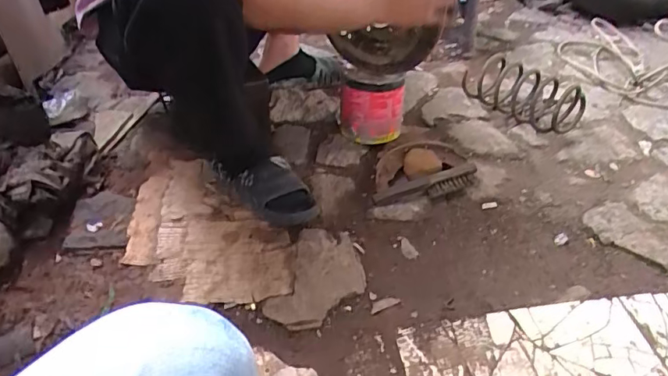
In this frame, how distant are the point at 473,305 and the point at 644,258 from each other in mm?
334

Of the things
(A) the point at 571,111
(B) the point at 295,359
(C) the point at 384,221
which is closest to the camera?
(B) the point at 295,359

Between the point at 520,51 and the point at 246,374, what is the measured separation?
1436 mm

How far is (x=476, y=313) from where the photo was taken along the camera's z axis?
2.753ft

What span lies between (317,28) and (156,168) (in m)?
0.44

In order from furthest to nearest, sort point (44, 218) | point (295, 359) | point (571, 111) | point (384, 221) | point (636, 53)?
point (636, 53), point (571, 111), point (384, 221), point (44, 218), point (295, 359)

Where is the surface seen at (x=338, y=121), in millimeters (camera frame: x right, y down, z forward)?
(10, -163, 1229)

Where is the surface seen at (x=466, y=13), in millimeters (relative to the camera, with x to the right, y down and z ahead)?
(387, -511, 1472)

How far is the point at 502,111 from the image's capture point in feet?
4.21

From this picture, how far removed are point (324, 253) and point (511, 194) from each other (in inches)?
16.49

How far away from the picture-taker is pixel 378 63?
3.603 feet

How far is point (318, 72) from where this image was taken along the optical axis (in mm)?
1326

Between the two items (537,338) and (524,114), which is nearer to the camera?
(537,338)

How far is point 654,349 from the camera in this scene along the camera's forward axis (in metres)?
0.79

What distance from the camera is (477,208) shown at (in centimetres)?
101.8

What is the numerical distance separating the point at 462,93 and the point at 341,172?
1.443 feet

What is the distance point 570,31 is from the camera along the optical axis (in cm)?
157.0

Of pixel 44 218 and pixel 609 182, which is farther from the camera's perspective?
pixel 609 182

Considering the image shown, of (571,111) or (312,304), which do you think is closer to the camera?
(312,304)

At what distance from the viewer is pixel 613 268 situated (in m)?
0.90

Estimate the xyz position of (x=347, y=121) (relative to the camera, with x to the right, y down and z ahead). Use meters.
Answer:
(0.032, -0.155, 1.169)

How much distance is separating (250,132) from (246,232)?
0.915 feet

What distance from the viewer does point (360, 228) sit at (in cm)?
98.8
